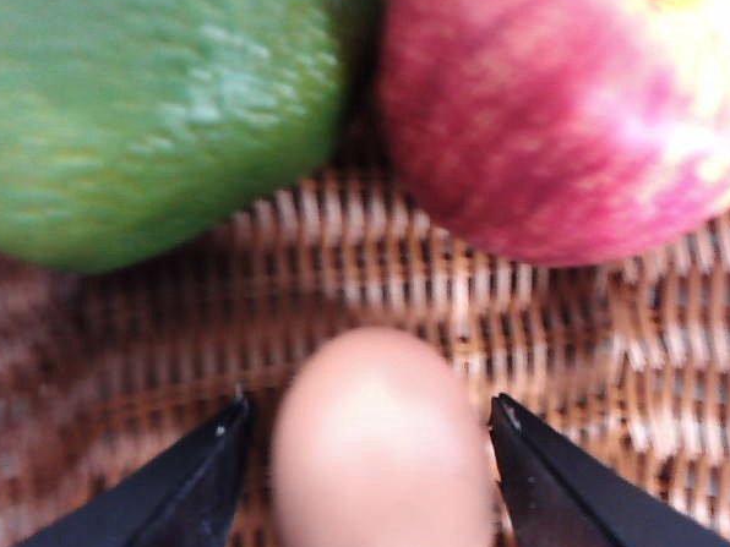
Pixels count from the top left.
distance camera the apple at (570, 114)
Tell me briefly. Around 0.07 metres.
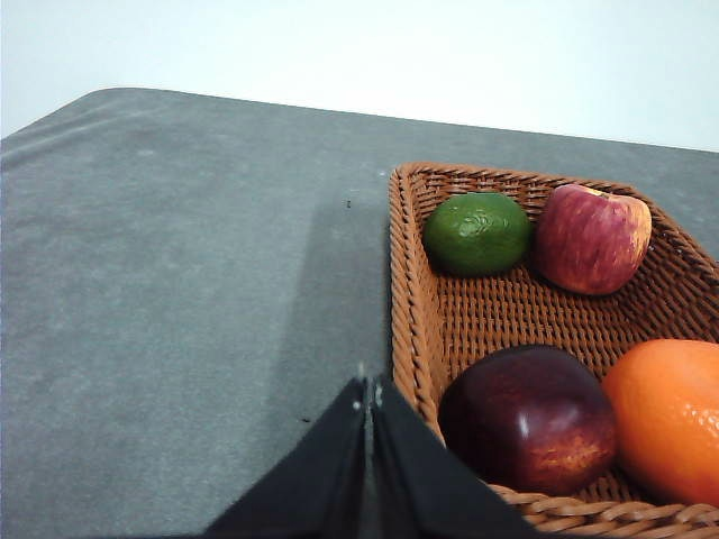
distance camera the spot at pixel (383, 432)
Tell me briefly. Around 0.10 metres.
